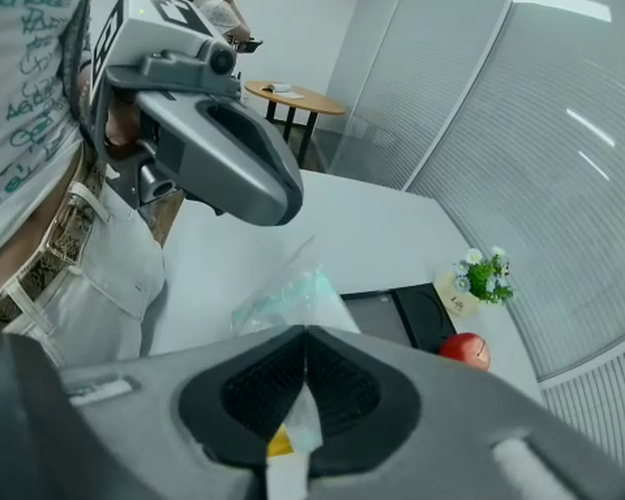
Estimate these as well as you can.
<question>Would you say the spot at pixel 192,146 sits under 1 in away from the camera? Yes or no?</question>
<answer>no</answer>
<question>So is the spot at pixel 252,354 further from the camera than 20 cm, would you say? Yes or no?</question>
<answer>no</answer>
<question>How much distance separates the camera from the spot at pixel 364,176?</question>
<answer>~149.6 cm</answer>
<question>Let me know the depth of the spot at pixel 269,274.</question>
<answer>~36.8 cm</answer>
